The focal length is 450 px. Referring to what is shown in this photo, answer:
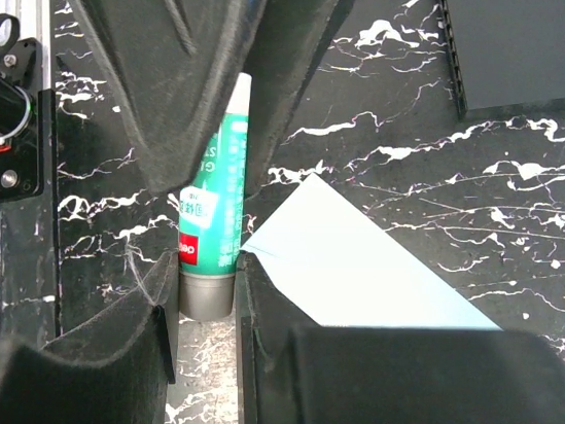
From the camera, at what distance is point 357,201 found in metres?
0.41

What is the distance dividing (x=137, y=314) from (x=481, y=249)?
0.36 metres

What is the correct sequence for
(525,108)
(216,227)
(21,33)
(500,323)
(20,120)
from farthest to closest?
(21,33)
(20,120)
(525,108)
(500,323)
(216,227)

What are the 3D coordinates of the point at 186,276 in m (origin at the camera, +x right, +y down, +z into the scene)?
(-0.025, 0.017, 0.114)

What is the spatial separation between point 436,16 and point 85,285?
43.2cm

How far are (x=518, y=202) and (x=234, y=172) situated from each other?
341mm

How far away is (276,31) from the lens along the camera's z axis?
0.13 m

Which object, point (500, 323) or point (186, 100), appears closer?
point (186, 100)

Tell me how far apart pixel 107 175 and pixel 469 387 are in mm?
465

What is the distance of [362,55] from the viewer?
0.45 metres

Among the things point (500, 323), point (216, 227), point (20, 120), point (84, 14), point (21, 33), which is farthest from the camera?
point (21, 33)

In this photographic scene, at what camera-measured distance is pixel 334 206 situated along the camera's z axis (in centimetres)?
41.3

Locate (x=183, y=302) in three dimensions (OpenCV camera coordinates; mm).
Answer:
(-22, 20, 96)

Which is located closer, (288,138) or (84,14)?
(84,14)

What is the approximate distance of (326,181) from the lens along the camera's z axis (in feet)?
1.38

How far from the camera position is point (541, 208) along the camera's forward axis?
394mm

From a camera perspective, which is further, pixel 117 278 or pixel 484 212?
pixel 117 278

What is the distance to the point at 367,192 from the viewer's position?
0.41 meters

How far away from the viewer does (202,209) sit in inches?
5.02

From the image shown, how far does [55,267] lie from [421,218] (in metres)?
0.36

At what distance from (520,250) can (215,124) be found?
35.3 cm

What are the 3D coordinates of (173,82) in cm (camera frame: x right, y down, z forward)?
(-2.8, -3.3, 11.0)

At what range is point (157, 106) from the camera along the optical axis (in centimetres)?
11.1
